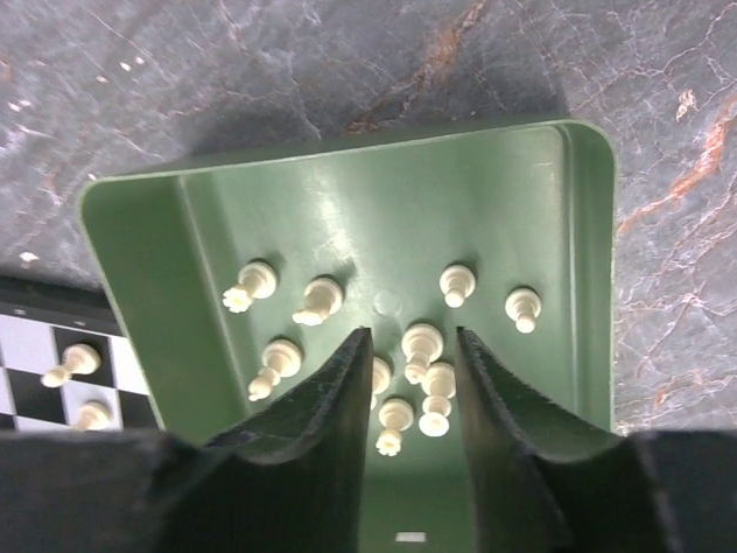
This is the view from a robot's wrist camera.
Which direction, left or right, do you sweep the cream-white pawn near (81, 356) to get it closer to the gripper, as the camera sees it?
Answer: right
Should the camera swing left or right to carry the cream-white pawn away from the centre of the view?
Answer: right
